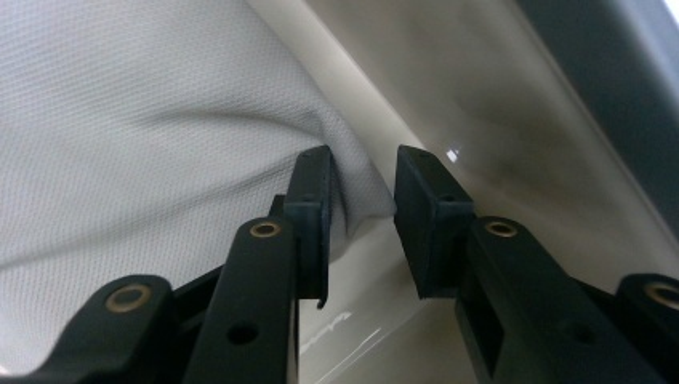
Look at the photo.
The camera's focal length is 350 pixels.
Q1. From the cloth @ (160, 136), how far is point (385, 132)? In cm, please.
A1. Approximately 7.9 centimetres

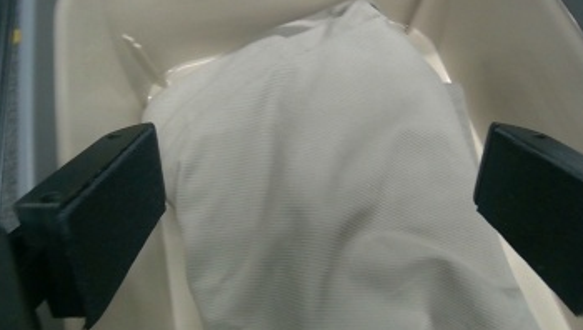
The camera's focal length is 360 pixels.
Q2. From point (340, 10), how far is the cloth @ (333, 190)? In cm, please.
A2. Approximately 12.7 centimetres

